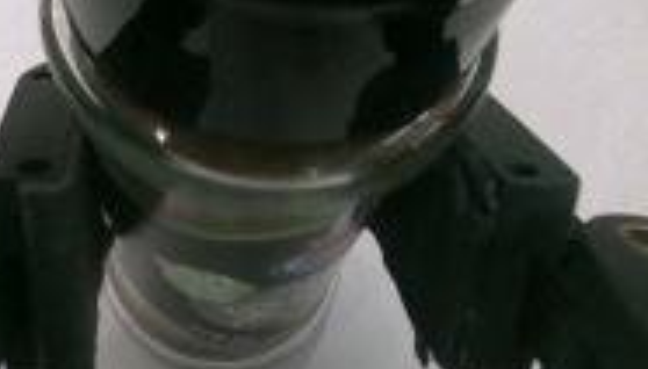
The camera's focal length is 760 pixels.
When the surface at (155, 276) and the surface at (33, 168) are compared by distance to the camera, the closer is the surface at (33, 168).
Out of the surface at (109, 332) and the surface at (43, 231), the one further from the camera is the surface at (109, 332).
The range from the camera to the surface at (12, 134) is 3 in.
The surface at (33, 168) and the surface at (155, 276) are 1 in apart.
